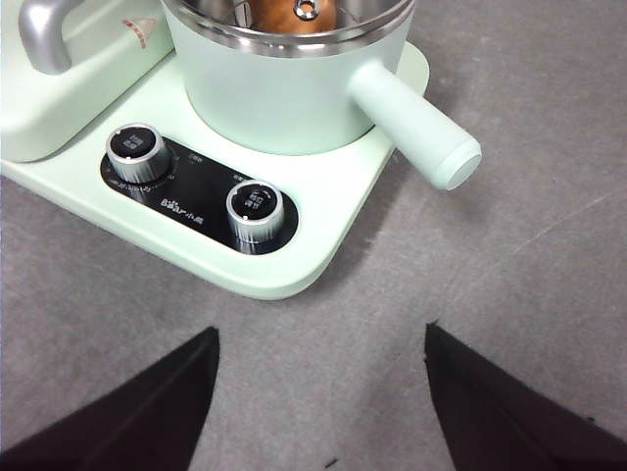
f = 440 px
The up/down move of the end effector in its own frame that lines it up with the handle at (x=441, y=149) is 3 cm up.
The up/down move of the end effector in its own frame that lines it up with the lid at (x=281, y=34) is 9 cm up.
